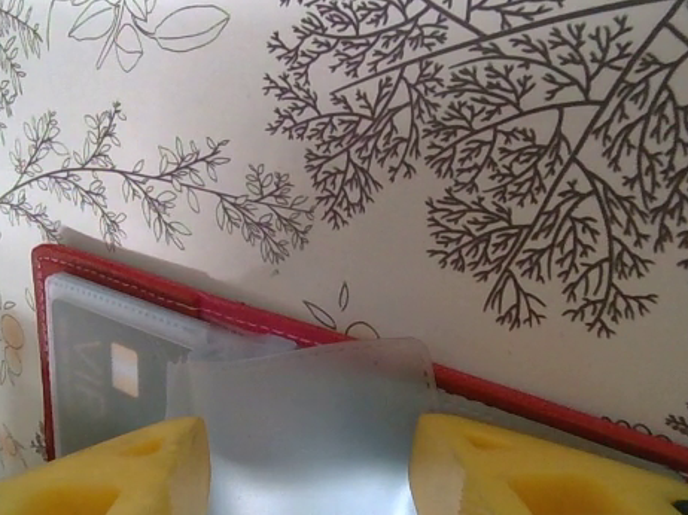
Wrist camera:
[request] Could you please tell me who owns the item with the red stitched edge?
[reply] I can't tell that from the photo.
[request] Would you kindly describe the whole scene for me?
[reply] A red-edged holder with clear plastic sleeves lies open on a pale surface printed with dark branches and leaves. A greyish card with a light square on it sits in a sleeve on the left. Two yellow gripper fingers reach in from the bottom, on either side of a raised translucent sheet.
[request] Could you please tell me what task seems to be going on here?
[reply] Handling or turning a clear plastic sleeve.
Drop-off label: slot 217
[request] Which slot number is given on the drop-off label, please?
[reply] Slot 217.
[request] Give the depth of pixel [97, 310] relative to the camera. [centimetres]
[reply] 13.2cm.
